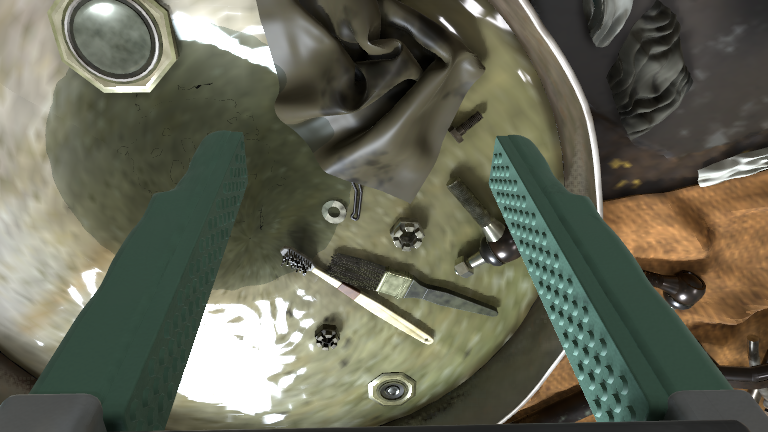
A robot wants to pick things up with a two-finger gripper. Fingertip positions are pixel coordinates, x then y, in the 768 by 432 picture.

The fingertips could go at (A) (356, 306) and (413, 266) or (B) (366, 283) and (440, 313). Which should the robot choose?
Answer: A

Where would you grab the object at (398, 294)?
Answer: [[367, 320], [407, 260]]

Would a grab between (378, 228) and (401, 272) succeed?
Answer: No

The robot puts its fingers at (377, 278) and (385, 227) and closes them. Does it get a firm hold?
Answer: No

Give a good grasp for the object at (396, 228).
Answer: [[378, 234], [433, 226]]

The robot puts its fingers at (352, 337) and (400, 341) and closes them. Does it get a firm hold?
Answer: No

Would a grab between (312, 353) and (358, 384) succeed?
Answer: No

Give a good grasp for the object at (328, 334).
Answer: [[304, 331], [350, 333]]

